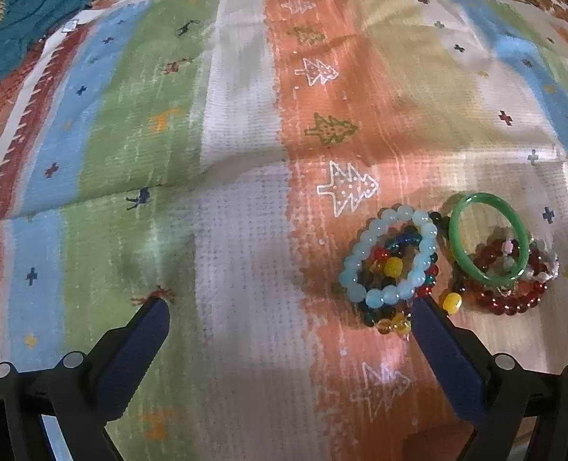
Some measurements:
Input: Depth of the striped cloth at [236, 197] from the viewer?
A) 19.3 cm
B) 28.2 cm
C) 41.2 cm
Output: A) 19.3 cm
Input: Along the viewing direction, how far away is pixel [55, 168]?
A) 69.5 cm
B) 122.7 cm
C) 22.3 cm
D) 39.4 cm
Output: C) 22.3 cm
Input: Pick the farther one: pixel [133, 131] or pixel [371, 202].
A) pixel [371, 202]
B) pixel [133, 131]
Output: B) pixel [133, 131]
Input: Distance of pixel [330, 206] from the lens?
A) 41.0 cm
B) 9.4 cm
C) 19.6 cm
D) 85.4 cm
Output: C) 19.6 cm
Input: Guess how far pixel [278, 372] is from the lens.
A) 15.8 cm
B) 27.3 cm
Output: A) 15.8 cm
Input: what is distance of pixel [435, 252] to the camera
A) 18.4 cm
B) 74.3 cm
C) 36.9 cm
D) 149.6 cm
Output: A) 18.4 cm
